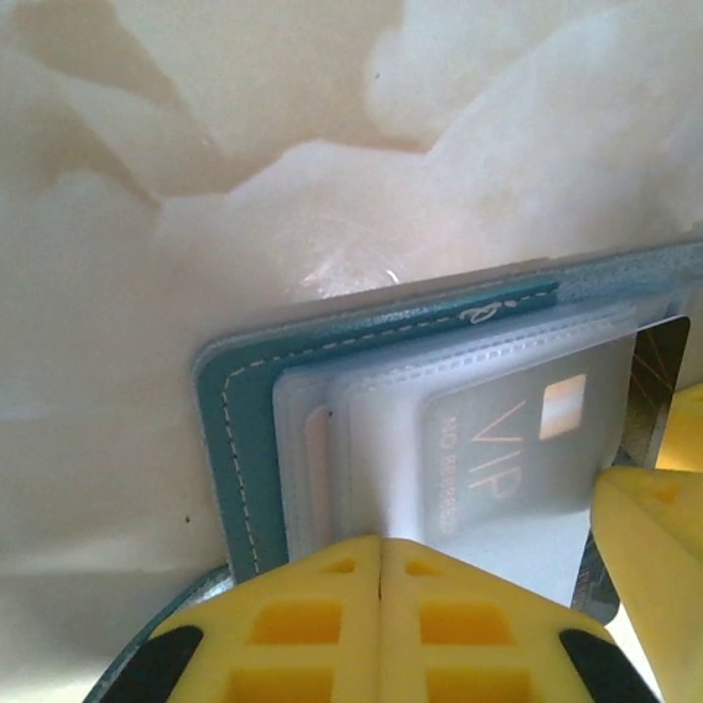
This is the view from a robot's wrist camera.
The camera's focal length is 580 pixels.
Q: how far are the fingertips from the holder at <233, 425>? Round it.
roughly 4 cm

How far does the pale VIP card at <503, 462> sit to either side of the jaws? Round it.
right 2 cm

